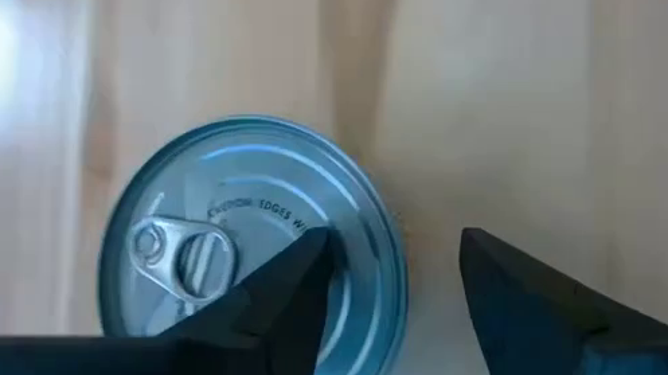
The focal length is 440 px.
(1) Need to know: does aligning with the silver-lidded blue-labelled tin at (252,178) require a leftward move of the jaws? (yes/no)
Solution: yes
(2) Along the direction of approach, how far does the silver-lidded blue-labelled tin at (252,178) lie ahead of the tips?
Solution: 0.6 cm forward.
